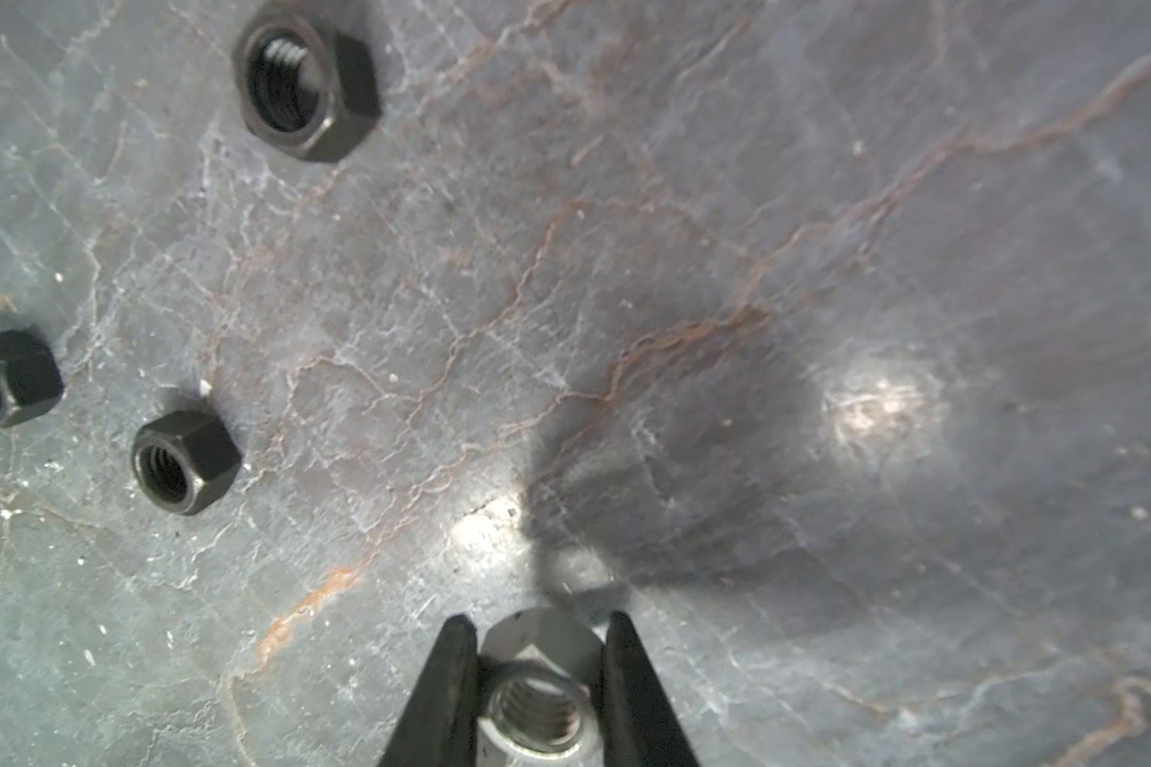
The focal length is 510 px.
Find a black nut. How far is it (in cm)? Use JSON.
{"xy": [293, 45], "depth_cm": 8.7}
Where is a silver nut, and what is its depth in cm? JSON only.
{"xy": [541, 653], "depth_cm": 8.8}
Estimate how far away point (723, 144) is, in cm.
7.9
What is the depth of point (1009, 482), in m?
0.081
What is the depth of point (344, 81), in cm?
8.3
